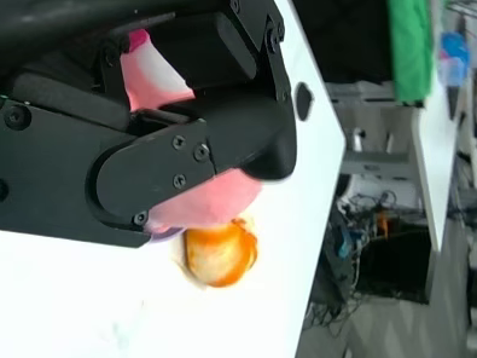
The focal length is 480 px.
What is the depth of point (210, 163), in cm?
11.7
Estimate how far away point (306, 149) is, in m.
0.745
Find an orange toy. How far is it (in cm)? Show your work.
Position in the image: (219, 253)
Edges: (184, 262), (258, 247)
Span in the image = √((258 - 184)² + (262 - 247)²) = 76 px
Real span ≈ 7.9 cm
Depth = focal length × real span / span in the image = 480 × 7.9 / 76 = 49.9 cm
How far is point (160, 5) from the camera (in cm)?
8.5
